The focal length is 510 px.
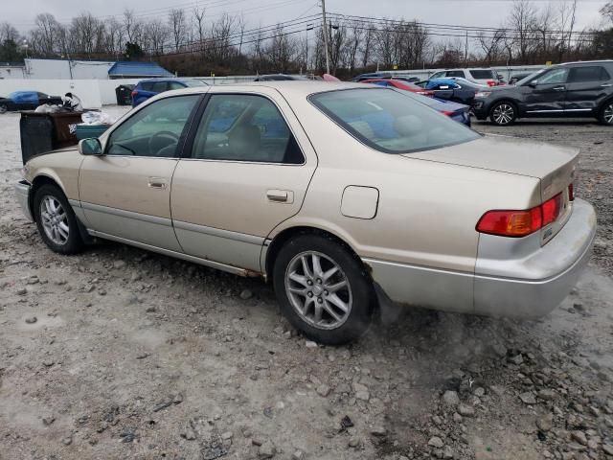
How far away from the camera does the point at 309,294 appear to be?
301 centimetres

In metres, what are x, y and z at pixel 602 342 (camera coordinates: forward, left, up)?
(2.99, -1.75, -0.66)

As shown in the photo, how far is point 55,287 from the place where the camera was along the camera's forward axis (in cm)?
405

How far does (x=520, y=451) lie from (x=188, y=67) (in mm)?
64143

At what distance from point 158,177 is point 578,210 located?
108 inches

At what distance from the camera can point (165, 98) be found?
150 inches

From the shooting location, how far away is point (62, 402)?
262 centimetres

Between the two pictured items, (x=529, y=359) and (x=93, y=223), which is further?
(x=93, y=223)

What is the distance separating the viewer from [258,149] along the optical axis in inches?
125

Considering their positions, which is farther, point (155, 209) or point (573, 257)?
point (155, 209)

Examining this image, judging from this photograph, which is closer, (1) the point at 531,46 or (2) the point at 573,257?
(2) the point at 573,257

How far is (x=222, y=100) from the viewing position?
11.4 feet

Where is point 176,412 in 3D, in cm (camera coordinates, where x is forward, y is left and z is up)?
(254, 65, -91)

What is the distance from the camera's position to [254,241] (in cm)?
310

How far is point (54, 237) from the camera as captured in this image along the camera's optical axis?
475cm

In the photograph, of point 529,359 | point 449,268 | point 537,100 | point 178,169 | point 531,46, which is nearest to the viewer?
point 449,268

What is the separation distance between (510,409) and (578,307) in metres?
1.31

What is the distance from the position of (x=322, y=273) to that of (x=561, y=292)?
48.4 inches

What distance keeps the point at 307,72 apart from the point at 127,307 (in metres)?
56.5

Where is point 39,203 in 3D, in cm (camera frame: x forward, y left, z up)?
(477, 251, 25)

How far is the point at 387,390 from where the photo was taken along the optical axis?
2680 millimetres

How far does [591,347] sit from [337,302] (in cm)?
151

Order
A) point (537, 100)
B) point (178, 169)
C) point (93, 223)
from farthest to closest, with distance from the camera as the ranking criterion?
1. point (537, 100)
2. point (93, 223)
3. point (178, 169)
